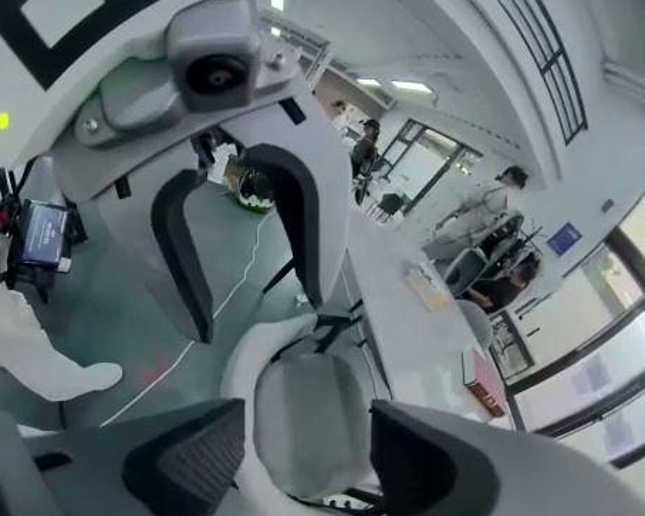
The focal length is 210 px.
In the comparison between the seat @ column 311, row 428 and pixel column 466, row 175, the closer to the camera is the seat @ column 311, row 428.
Pixel column 210, row 371 appears at a camera distance of 32.0 inches.
Measured in 3D, the distance from the seat @ column 311, row 428 to pixel column 260, row 110 is 25.6 inches.
From the lens, pixel column 260, row 110 is about 3.4 inches away.
The vector from pixel column 155, row 272 to pixel column 210, row 371 has a length of 38.5 inches.
Seen from the camera, pixel column 388, row 203 lies at a depth of 156.8 inches.
A string stretched from pixel column 412, row 248 to pixel column 263, row 205 would measure 48.8 inches.
